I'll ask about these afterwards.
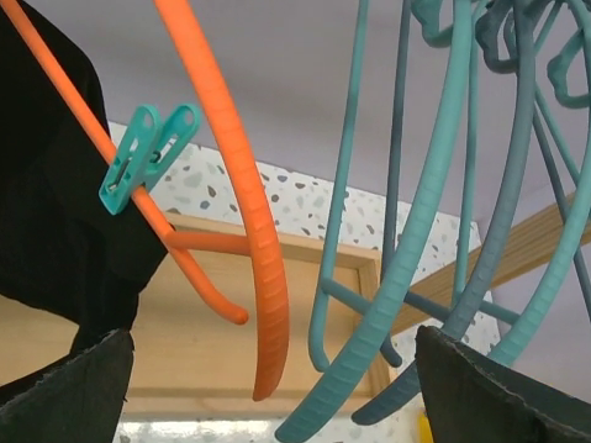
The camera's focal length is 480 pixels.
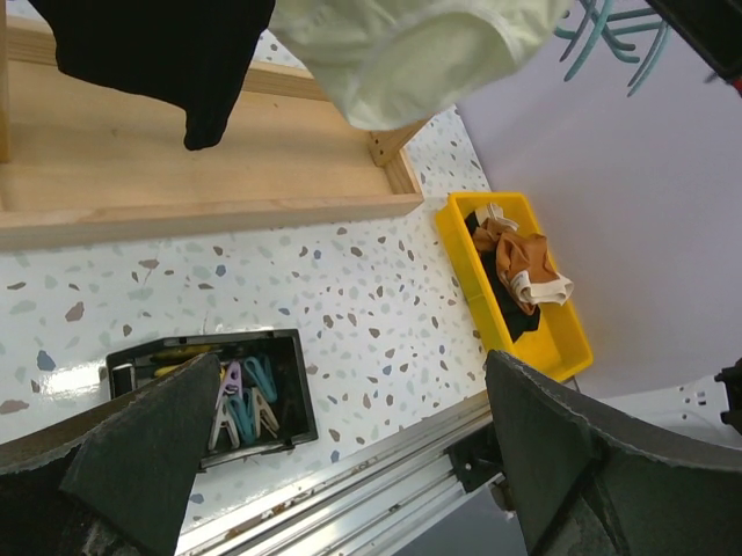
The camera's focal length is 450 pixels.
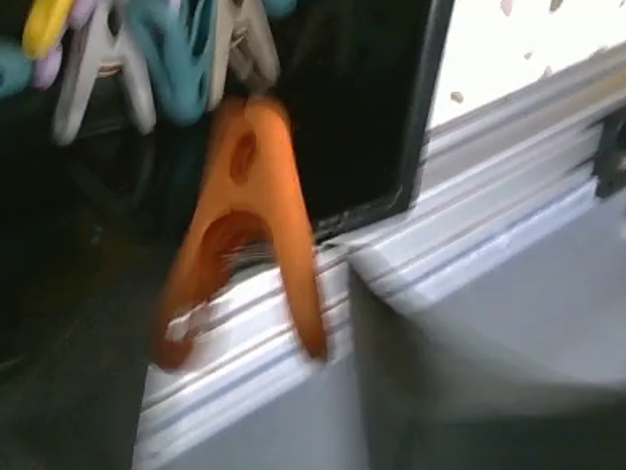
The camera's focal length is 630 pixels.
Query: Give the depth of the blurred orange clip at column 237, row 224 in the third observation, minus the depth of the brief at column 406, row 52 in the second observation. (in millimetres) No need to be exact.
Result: -171 mm.
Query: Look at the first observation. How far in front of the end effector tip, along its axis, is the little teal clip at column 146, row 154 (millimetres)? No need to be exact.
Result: Approx. 68 mm.
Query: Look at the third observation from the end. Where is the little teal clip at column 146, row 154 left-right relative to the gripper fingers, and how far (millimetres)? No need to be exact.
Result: 50 mm to the left.
